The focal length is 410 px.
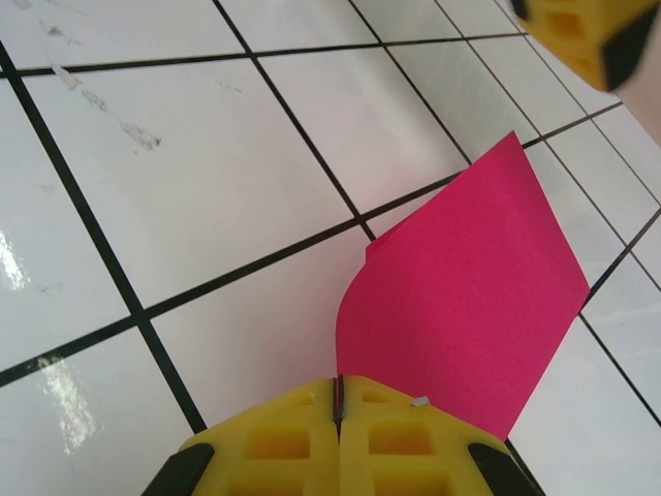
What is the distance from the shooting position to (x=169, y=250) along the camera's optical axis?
0.459ft

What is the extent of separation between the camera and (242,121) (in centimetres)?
18.0

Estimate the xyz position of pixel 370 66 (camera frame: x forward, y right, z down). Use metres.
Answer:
(0.242, 0.024, -0.111)

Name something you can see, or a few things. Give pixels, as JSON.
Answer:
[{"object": "paper", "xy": [465, 310]}]

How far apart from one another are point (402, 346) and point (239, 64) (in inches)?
5.90

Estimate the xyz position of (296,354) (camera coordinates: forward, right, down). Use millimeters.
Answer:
(144, -12, 36)

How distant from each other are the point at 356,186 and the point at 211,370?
10.7cm

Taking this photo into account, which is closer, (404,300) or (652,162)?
(404,300)

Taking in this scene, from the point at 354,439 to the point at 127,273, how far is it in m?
0.098

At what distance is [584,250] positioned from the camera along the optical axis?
0.259m

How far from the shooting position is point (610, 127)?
374 mm

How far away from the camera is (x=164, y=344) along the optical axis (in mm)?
126

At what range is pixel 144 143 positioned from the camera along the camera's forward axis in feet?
0.503

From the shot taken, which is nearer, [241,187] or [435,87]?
[241,187]

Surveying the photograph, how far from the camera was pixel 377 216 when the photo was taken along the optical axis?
0.627 feet

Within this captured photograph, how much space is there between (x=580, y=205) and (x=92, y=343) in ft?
0.989

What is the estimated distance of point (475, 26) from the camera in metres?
0.339

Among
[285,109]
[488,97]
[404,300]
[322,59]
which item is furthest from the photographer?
[488,97]
